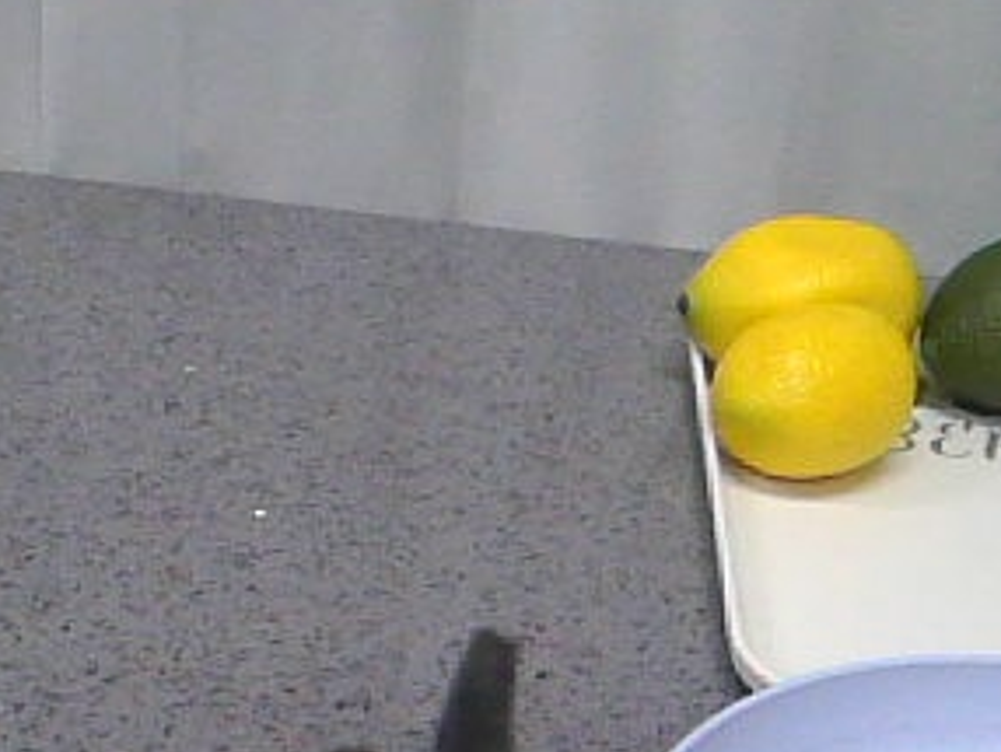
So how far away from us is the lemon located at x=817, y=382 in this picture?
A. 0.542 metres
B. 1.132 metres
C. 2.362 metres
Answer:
A
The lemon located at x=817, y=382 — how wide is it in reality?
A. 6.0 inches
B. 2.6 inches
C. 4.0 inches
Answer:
B
